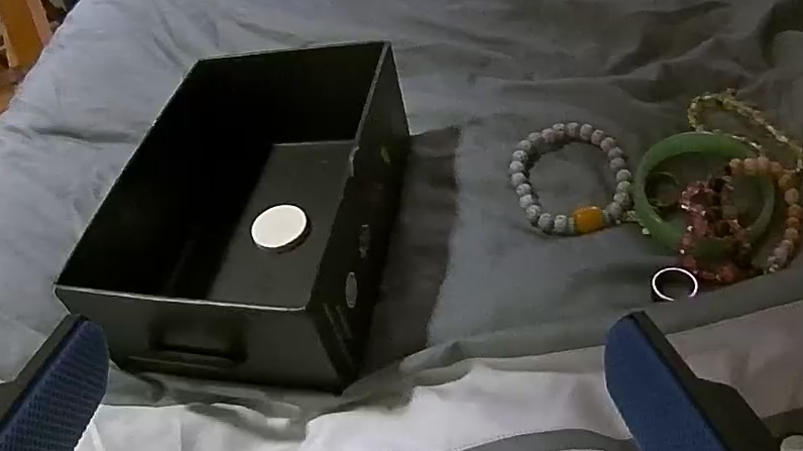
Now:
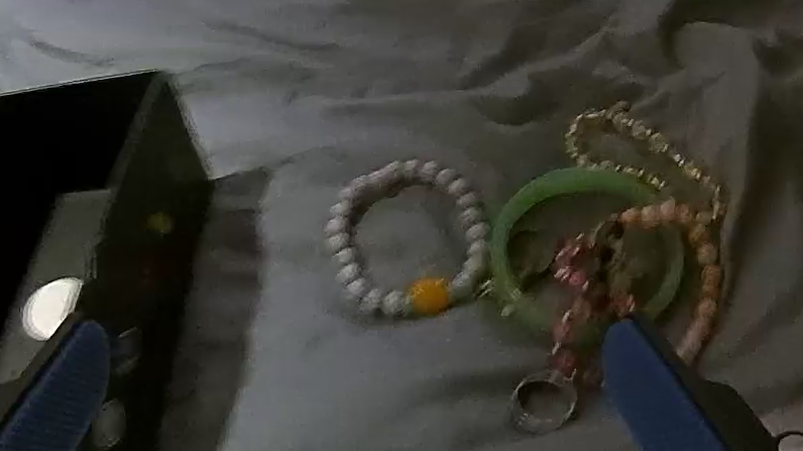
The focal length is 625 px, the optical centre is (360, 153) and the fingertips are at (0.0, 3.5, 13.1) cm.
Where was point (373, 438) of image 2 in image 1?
[551, 309]
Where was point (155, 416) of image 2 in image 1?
[372, 302]
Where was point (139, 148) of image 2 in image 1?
[375, 96]
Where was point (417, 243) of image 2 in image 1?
[578, 183]
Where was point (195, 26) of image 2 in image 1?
[385, 20]
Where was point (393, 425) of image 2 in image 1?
[566, 301]
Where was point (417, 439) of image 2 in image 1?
[584, 309]
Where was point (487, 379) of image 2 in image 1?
[635, 271]
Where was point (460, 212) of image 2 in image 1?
[610, 161]
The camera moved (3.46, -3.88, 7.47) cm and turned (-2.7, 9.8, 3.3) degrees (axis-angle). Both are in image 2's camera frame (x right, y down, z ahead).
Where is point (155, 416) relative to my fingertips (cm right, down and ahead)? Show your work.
Same point in image 1: (372, 302)
Lens distortion: too large to triangulate
Depth ≈ 19.5 cm
Right of the camera ≈ -7.1 cm
Down from the camera ≈ 9.1 cm
Offset = (right, down, depth) - fingertips = (-7.1, 9.1, 19.5) - (0.0, 3.5, 13.1) = (-7.1, 5.6, 6.4) cm
Is that point where the fingertips would close? no
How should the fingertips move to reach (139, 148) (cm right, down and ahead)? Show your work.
Same point in image 1: (375, 96)
Lens distortion: too large to triangulate
Depth ≈ 21.3 cm
Right of the camera ≈ -7.9 cm
Down from the camera ≈ -0.2 cm
Offset = (right, down, depth) - fingertips = (-7.9, -0.2, 21.3) - (0.0, 3.5, 13.1) = (-7.9, -3.7, 8.2) cm
Is that point where the fingertips would close? no
